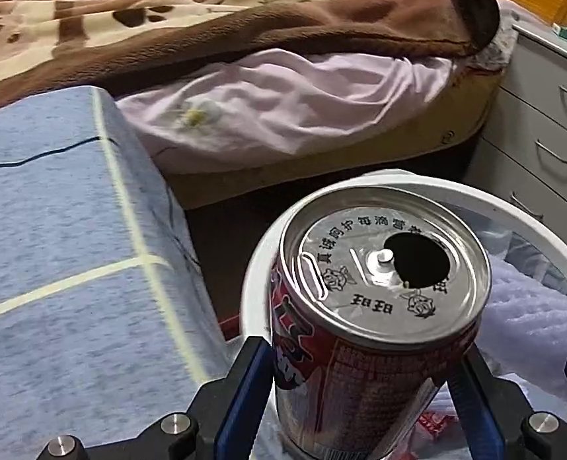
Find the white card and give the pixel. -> not in frame
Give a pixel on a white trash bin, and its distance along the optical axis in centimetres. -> (x=260, y=264), 22.7 centimeters
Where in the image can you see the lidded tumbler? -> not in frame
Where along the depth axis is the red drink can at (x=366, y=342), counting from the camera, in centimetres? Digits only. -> 7.5
